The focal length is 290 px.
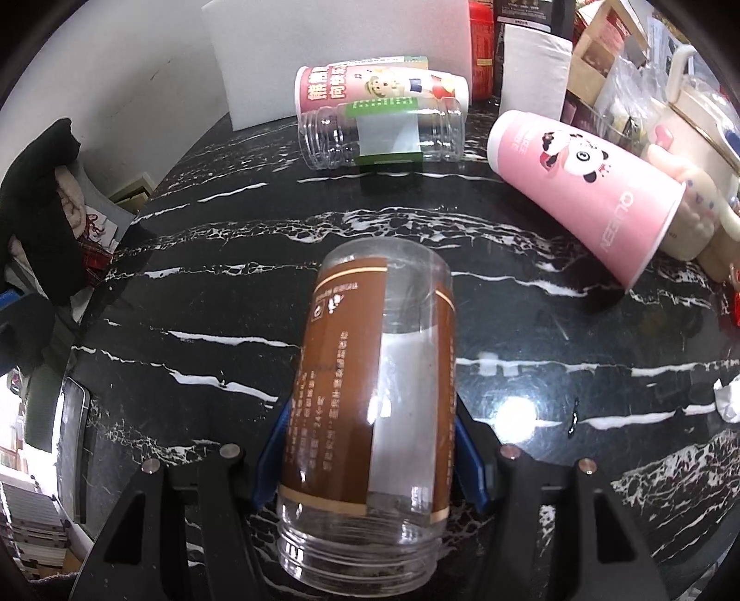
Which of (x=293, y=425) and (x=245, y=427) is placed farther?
(x=245, y=427)

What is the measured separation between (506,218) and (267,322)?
0.178 meters

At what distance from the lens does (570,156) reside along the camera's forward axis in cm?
11.5

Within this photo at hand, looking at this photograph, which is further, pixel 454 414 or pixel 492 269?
pixel 492 269

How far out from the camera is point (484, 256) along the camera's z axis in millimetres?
166

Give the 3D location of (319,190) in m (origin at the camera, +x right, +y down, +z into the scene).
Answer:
(-0.041, -0.109, 0.220)

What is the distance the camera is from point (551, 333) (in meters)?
0.136

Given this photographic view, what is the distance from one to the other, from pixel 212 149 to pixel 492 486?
48.8 centimetres

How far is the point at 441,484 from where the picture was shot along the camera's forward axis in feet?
0.235

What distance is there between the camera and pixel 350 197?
8.24 inches

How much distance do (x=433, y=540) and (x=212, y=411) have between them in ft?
0.453

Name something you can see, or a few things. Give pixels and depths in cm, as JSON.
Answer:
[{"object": "jar", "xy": [375, 393], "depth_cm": 7.7}, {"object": "panda cup", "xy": [583, 194], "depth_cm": 11.6}]

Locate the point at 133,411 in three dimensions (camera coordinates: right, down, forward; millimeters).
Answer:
(-176, 69, 151)

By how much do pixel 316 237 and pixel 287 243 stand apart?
22 mm

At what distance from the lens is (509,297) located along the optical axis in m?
0.150

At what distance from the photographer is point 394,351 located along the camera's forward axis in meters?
0.083

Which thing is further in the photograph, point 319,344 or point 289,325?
point 289,325

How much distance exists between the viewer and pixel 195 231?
228mm
